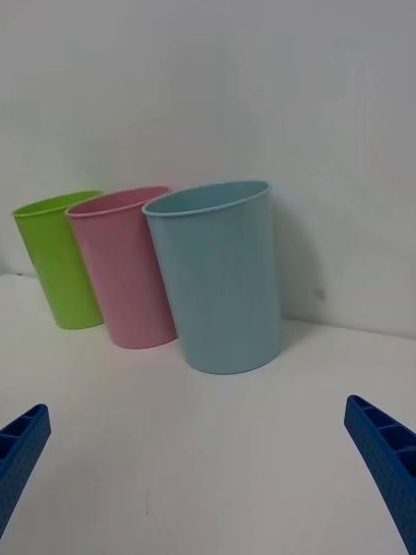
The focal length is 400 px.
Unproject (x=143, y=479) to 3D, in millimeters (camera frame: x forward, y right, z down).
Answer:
(384, -64, 201)

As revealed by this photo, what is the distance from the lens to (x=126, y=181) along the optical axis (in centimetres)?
73.0

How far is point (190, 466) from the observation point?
390 mm

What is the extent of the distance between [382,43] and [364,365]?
14.14 inches

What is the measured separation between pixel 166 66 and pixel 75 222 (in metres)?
0.262

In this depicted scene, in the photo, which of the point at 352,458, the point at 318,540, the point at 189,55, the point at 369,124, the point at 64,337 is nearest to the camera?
the point at 318,540

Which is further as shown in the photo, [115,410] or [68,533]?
[115,410]

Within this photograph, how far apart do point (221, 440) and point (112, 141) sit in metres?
0.539

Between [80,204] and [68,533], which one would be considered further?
[80,204]

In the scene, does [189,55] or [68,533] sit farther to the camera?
[189,55]

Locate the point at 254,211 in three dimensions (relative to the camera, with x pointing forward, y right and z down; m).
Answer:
(0.458, 0.052, -0.074)

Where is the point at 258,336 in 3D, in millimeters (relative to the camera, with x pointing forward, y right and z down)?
(514, 65, 77)

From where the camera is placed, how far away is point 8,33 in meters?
0.740

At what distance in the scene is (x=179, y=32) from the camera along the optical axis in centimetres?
55.9

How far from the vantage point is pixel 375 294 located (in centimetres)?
54.4

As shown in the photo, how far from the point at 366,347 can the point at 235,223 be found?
250 millimetres

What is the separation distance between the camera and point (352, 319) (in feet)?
1.894

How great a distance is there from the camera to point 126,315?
60.2cm

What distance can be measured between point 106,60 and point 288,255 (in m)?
0.428

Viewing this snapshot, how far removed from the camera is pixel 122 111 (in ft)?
2.198

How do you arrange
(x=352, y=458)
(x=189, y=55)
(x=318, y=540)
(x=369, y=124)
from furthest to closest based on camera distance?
(x=189, y=55) > (x=369, y=124) > (x=352, y=458) > (x=318, y=540)

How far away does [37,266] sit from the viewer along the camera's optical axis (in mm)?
699

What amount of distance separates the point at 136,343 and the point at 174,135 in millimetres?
328
